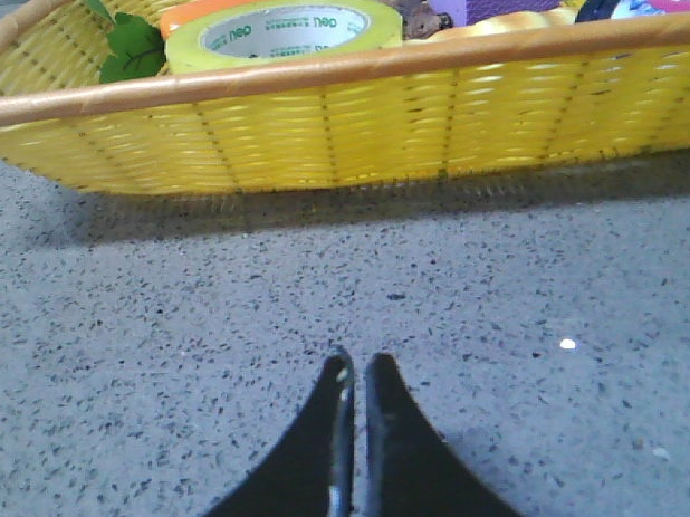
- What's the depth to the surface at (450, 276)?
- Approximately 0.196 metres
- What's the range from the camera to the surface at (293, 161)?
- Approximately 0.228 metres
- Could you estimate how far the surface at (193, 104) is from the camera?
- Approximately 0.195 metres
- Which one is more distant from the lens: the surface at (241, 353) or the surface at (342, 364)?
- The surface at (241, 353)
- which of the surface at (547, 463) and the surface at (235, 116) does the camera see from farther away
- The surface at (235, 116)
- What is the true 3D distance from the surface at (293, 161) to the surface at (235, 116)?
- Approximately 0.035 metres
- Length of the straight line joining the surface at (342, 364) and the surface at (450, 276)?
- Approximately 0.099 metres
